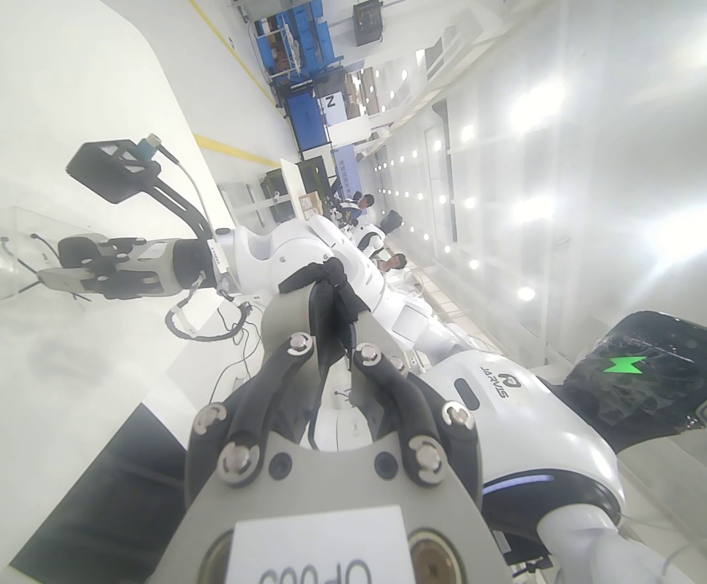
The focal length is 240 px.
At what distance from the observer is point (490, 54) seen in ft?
12.71

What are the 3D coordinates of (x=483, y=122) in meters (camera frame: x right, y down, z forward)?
(2.474, -2.895, 4.264)

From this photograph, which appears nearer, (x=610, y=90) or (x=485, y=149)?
(x=610, y=90)

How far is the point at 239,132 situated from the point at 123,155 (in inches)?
133.30

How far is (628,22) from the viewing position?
7.856 feet

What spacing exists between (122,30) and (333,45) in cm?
565.7

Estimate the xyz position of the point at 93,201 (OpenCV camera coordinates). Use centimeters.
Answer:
(-35.4, -12.7, 35.4)

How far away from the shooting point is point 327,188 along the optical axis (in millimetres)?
3106

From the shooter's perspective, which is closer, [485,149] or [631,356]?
[631,356]

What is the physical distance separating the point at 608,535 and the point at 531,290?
4.68m

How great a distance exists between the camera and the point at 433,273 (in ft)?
21.36

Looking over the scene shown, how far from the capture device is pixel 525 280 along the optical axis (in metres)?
4.12

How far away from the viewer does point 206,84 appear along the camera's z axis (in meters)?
2.40

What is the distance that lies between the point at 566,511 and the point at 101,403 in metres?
0.63

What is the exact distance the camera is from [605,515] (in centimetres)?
33.6

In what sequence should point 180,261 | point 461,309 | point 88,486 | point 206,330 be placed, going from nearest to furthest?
point 180,261, point 88,486, point 206,330, point 461,309

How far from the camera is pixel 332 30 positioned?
439.2 centimetres
